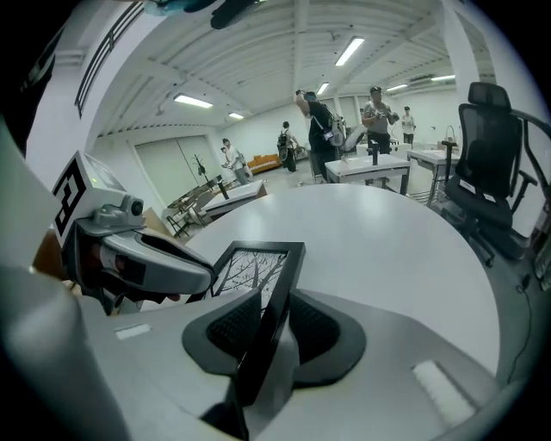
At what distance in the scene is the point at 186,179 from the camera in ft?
12.723

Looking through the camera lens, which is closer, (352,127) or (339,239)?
(339,239)

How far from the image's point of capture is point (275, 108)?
4.513 m

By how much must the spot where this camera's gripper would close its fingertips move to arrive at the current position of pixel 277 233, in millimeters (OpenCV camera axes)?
(11, -37, 119)

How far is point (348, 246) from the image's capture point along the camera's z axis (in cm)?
15.5

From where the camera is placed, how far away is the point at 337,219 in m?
0.201

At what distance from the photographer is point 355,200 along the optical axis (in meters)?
0.220

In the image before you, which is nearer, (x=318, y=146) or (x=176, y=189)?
(x=318, y=146)

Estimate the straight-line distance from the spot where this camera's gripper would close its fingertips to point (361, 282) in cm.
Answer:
9.8

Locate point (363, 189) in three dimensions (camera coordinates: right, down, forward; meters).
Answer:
(0.183, -0.072, 0.234)

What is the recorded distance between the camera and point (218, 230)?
0.985 ft

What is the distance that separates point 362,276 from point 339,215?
111mm

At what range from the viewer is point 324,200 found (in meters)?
0.257

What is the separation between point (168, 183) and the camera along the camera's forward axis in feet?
10.456

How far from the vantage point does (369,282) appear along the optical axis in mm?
112

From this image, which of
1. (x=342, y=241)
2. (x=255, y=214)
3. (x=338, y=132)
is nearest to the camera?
(x=342, y=241)

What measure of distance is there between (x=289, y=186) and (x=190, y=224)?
121.98 inches

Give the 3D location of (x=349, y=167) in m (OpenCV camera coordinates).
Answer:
(0.602, -0.461, 0.916)

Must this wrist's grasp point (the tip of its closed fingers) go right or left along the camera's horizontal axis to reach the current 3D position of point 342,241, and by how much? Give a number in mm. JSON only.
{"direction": "right", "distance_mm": 98}

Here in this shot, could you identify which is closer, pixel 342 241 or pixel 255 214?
pixel 342 241

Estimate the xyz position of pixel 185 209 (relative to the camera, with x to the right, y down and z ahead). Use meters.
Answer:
(-2.448, -0.403, 3.118)

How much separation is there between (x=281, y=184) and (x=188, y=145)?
12.593ft

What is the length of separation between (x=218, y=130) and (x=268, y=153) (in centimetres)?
269.3

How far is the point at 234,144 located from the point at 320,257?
7017 millimetres

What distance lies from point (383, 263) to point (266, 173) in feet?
20.255

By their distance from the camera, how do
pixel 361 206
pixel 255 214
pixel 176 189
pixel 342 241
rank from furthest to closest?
pixel 176 189 > pixel 255 214 > pixel 361 206 > pixel 342 241
